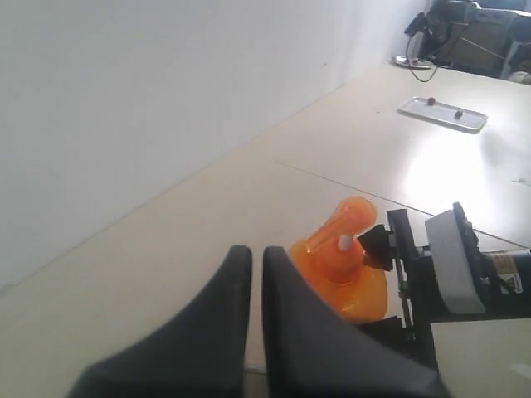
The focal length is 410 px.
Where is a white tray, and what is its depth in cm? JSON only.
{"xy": [441, 114], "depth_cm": 125.6}
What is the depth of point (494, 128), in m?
1.180
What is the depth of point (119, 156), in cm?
64.7
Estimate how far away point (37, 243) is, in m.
0.574
